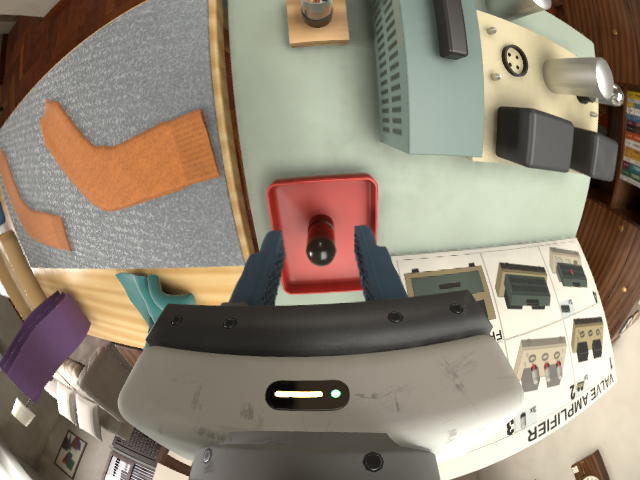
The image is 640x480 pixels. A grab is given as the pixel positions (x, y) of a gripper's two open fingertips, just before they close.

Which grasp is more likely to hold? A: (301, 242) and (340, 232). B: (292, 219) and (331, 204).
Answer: A

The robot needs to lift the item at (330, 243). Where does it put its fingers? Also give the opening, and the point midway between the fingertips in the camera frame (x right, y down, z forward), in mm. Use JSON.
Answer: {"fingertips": [[296, 240], [345, 240]], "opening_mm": 50, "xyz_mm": [1, 0, 250]}

